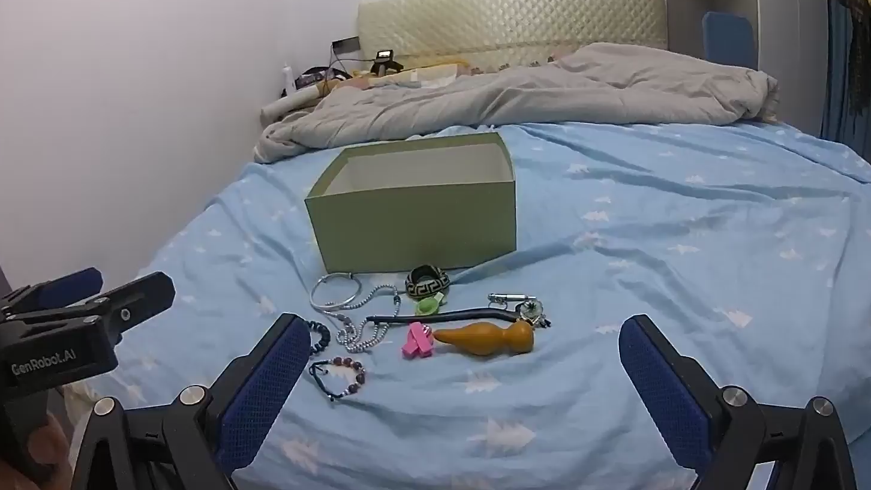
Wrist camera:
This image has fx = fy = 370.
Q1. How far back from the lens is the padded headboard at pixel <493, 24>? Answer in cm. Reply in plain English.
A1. The distance from the camera to the padded headboard at pixel <493, 24> is 178.9cm.

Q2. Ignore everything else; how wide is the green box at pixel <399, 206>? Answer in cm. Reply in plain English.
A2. The green box at pixel <399, 206> has a width of 23.2cm.

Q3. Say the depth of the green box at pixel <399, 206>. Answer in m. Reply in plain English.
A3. The z-distance from the camera to the green box at pixel <399, 206> is 0.398m.

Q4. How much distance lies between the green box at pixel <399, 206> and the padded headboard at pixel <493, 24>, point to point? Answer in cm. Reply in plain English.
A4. The distance of the green box at pixel <399, 206> from the padded headboard at pixel <493, 24> is about 172.0cm.

